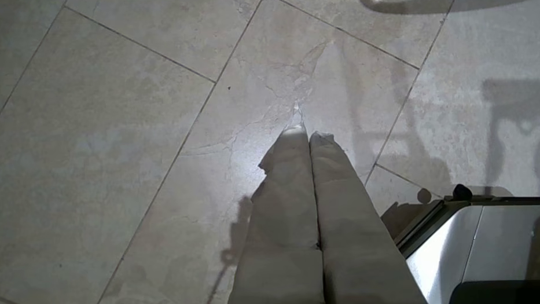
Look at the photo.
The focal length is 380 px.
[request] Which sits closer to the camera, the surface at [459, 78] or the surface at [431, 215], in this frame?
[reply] The surface at [431, 215].
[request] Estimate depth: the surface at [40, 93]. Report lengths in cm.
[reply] About 72.1 cm.
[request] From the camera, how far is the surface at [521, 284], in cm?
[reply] About 44.3 cm.
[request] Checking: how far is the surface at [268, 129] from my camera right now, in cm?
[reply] About 71.9 cm.
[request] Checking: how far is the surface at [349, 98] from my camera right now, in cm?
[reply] About 72.5 cm.
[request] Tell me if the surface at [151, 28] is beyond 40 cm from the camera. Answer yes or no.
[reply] Yes.
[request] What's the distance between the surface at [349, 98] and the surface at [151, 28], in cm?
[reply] About 40.8 cm.
